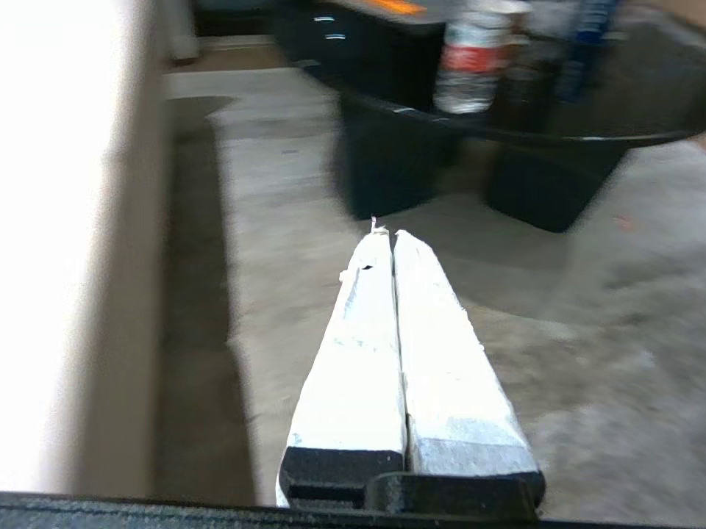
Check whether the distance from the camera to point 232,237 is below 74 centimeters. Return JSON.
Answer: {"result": false}
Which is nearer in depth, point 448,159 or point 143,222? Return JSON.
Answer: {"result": "point 143,222"}
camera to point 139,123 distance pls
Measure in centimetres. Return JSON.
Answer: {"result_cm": 79.0}
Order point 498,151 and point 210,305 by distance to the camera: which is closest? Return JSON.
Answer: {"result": "point 210,305"}
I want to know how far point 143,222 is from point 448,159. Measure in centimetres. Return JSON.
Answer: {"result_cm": 92.0}
